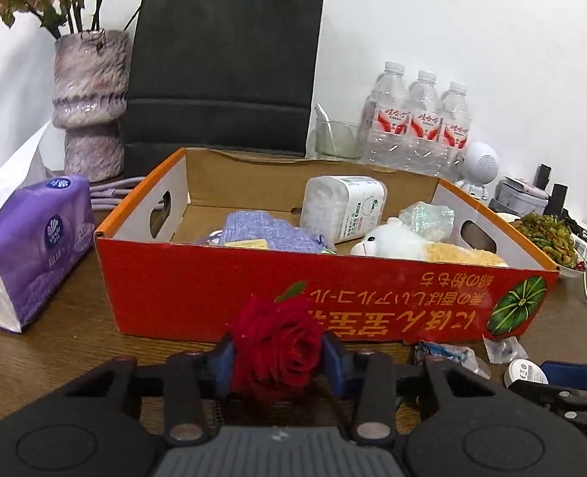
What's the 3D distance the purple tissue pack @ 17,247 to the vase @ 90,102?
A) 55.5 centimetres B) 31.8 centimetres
B) 31.8 centimetres
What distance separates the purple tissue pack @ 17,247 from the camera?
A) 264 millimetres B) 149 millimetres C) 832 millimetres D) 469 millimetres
B) 149 millimetres
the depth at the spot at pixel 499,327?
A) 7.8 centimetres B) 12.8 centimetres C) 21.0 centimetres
C) 21.0 centimetres
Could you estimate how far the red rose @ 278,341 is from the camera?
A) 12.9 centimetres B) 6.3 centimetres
A) 12.9 centimetres
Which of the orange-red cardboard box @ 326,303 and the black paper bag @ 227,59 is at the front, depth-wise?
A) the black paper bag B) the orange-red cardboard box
B) the orange-red cardboard box
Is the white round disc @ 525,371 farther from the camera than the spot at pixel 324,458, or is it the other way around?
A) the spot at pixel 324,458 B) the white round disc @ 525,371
B) the white round disc @ 525,371
